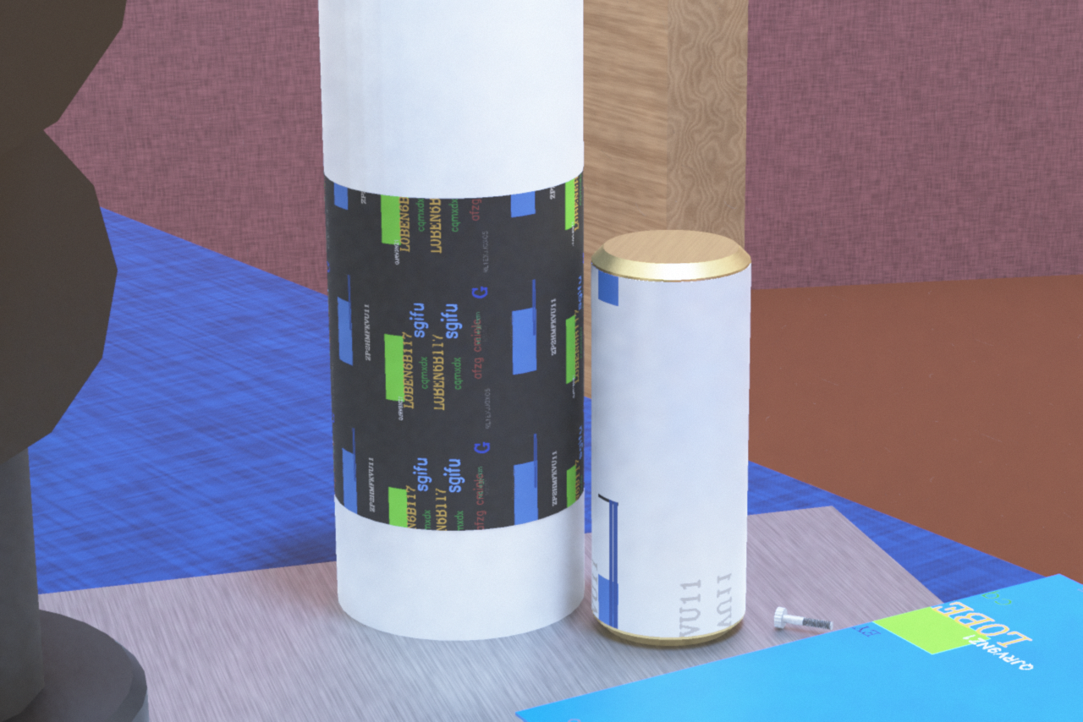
I'd like to know the distance between the spot at (x=893, y=609) and the spot at (x=552, y=286). Measure in centimetres. Spell it out.
Seventeen centimetres
What's the camera's distance to the bolt at pixel (x=800, y=620) in centimetres? Spell it out.
Ninety centimetres
I'm wondering how far the bolt at pixel (x=800, y=620) is from the can at pixel (x=669, y=435). Measure in centimetres. Spell it out.
Nine centimetres
